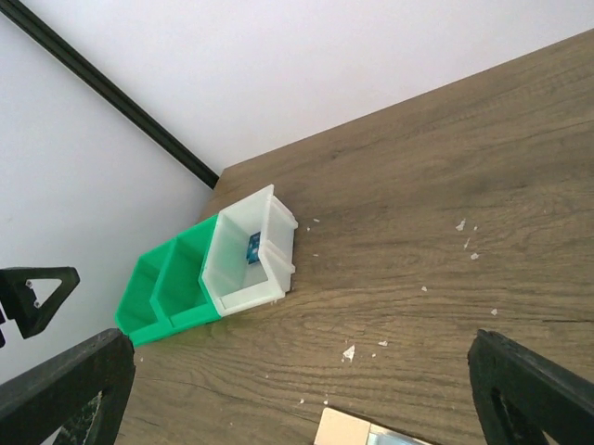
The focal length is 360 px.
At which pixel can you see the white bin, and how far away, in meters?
(242, 264), 0.620 meters

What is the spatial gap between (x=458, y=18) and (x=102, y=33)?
2.098ft

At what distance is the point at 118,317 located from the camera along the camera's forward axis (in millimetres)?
656

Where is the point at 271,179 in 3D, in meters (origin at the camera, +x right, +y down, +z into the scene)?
(-0.050, -0.090, 0.761)

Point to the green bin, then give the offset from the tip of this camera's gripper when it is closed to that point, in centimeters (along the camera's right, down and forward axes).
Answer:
(162, 283), offset (-22.8, 7.0, 52.3)

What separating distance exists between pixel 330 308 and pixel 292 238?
15.6 cm

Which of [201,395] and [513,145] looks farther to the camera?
[201,395]

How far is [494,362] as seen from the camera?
0.08 metres

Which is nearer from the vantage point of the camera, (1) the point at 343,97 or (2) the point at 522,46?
(2) the point at 522,46

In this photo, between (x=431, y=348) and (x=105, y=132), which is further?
(x=105, y=132)

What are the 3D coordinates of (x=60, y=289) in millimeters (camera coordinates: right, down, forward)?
(-204, 59, 312)

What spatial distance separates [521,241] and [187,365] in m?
0.50

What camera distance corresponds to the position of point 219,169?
38.06 inches

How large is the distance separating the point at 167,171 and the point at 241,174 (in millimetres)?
194

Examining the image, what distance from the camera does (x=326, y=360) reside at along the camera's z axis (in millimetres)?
425

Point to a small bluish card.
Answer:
[252,248]

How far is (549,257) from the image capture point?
1.112 ft

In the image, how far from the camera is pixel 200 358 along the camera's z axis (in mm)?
567

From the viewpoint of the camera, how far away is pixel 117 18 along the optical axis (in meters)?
0.66

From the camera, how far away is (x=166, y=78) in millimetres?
750
